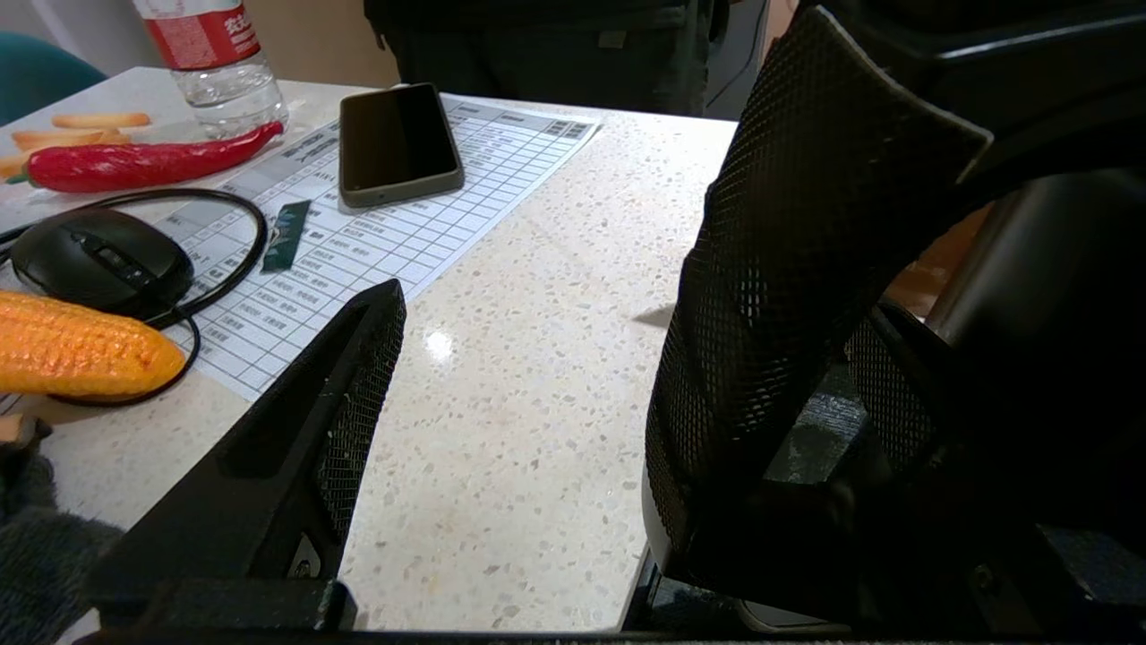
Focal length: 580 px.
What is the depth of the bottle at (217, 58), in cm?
40.0
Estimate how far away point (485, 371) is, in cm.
26.7
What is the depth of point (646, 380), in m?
0.261
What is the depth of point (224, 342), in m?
0.289
